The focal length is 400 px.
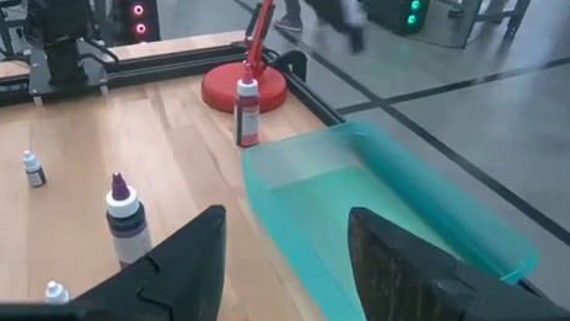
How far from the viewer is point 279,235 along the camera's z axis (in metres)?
0.421

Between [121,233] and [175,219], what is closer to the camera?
[121,233]

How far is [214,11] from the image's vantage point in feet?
11.863

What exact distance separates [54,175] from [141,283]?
0.516 metres

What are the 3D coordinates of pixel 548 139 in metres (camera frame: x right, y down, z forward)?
(1.386, -0.109, 2.234)

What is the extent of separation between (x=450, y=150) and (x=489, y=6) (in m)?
1.907

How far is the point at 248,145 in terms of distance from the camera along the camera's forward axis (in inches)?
22.90

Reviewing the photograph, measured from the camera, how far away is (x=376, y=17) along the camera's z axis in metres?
3.558

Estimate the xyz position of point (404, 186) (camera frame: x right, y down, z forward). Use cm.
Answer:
(14.3, 3.1, 49.7)

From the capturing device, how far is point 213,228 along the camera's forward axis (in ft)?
0.293

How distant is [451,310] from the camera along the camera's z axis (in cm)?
6.3

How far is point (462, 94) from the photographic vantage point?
259.7 cm

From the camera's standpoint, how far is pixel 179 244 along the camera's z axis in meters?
0.079

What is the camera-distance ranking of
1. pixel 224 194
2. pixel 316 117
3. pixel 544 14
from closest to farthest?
pixel 224 194 < pixel 316 117 < pixel 544 14

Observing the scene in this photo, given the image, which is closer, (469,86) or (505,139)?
(505,139)

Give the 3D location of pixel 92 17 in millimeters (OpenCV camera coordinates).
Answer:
(-311, -231, 623)

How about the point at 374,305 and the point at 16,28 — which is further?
the point at 16,28

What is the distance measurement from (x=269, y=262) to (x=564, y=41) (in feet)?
12.692

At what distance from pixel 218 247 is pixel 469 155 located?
7.142 ft

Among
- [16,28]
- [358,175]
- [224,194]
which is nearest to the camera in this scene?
[224,194]

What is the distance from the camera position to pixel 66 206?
45.8cm

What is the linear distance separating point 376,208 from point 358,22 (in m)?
0.235

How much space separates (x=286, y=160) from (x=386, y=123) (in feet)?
6.076
